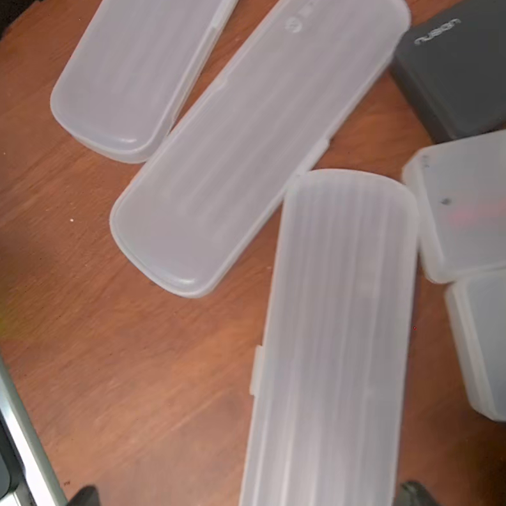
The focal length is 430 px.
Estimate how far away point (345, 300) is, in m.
0.24
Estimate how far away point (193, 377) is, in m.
0.25
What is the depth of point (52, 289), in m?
0.26
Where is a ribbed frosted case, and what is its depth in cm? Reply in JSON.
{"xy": [331, 354], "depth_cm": 23.7}
